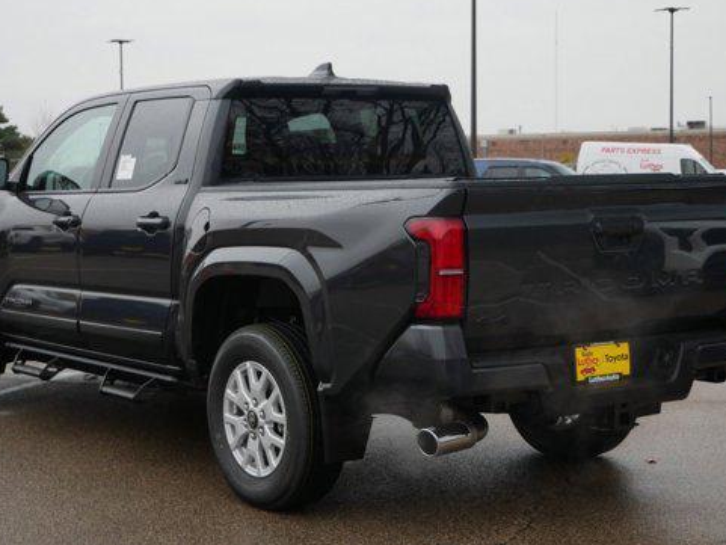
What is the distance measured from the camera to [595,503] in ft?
18.0

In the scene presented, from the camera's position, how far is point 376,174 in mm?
6403

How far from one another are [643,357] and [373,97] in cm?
213

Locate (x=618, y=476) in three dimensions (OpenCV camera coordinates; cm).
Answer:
(124, 99, 598)

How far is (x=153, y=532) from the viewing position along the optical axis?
5.07 m

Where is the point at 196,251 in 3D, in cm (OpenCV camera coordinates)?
(-76, -10, 563)

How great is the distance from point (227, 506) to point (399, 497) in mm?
789

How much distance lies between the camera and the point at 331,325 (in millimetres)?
4910

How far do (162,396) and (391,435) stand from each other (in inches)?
80.6

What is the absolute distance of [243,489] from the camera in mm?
5416

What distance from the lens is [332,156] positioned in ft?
20.6

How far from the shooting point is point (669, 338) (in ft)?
17.3

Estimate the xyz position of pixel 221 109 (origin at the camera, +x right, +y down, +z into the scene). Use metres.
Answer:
(-0.69, -0.79, 5.92)

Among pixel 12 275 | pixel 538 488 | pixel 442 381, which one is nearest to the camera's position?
pixel 442 381

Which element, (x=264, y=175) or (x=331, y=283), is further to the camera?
(x=264, y=175)

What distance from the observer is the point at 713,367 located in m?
5.42

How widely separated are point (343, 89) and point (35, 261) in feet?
6.71

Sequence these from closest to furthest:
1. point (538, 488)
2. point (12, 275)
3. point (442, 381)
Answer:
point (442, 381)
point (538, 488)
point (12, 275)

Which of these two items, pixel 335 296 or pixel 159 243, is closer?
pixel 335 296

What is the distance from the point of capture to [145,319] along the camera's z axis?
239 inches

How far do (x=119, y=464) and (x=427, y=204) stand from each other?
258cm

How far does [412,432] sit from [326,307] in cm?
227

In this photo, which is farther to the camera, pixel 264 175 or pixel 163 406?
pixel 163 406
